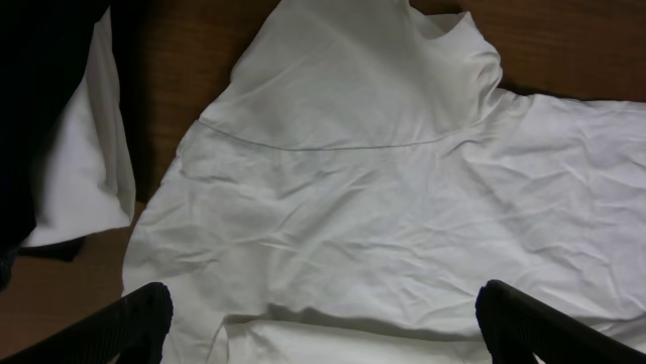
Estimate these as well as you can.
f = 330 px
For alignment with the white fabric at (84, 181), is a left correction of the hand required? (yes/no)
Yes.

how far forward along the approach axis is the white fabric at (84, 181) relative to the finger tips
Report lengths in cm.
8.3 cm.

